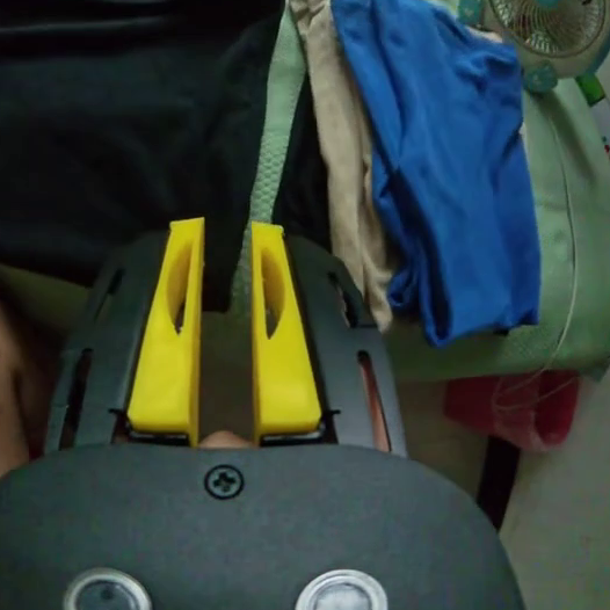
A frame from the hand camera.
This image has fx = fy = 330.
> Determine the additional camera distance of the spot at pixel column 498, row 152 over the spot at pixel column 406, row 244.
106mm.
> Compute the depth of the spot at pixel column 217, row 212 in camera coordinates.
241mm.
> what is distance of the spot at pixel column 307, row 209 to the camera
249mm.
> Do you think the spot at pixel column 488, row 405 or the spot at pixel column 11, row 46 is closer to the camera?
The spot at pixel column 11, row 46.
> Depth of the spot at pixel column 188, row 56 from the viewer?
243mm.
